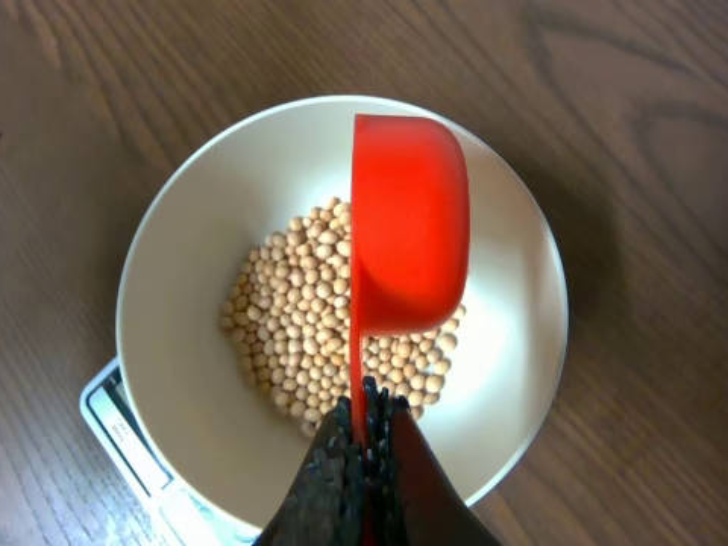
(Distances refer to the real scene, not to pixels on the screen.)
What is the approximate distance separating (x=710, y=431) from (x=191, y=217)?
0.908 feet

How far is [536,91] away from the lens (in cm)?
30.0

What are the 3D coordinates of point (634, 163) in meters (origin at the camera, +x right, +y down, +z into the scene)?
(0.157, -0.064, 0.286)

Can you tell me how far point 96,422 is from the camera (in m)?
0.27

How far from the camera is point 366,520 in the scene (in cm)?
6.3

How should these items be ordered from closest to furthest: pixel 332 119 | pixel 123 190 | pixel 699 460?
pixel 332 119 → pixel 699 460 → pixel 123 190

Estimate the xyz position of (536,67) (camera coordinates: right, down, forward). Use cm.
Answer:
(10.6, -12.6, 30.3)

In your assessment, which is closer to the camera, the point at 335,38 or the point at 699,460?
the point at 699,460

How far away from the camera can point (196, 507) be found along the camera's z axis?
0.25 metres

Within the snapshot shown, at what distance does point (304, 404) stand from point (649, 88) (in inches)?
10.63

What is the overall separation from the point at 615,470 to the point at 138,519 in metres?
0.26

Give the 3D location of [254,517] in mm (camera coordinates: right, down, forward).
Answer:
(-38, 85, 170)

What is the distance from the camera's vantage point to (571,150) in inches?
11.45

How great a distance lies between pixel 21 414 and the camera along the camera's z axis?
28.8cm

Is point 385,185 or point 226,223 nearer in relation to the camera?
point 385,185

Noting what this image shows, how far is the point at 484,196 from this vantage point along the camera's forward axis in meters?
0.20

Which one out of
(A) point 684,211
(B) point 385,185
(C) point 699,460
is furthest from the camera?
(A) point 684,211

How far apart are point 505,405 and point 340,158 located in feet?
0.42

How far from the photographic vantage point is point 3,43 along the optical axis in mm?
340

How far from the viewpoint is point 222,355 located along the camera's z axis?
230 mm

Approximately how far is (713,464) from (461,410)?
0.15 meters

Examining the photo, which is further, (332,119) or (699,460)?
(699,460)

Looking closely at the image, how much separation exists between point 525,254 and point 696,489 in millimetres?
170
